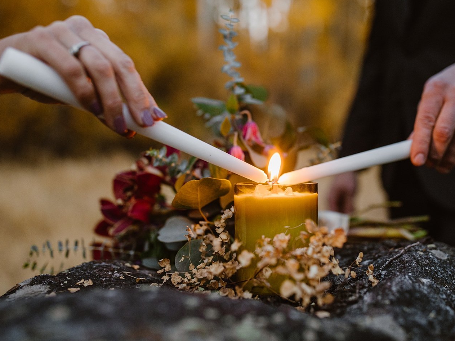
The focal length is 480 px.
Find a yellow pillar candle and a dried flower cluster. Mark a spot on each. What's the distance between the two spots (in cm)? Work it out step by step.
Yellow pillar candle: at (271, 220), depth ≈ 42.0 cm
Dried flower cluster: at (266, 259), depth ≈ 38.6 cm
Difference across the image ≈ 2.7 cm
Depth difference = 42.0 - 38.6 = 3.4 cm
Straight-line distance = sqrt(difference across the image^2 + depth difference^2) = sqrt(2.7^2 + 3.4^2) = 4.3 cm
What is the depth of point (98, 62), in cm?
39.2
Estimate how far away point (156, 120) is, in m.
0.431
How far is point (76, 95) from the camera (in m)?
0.394
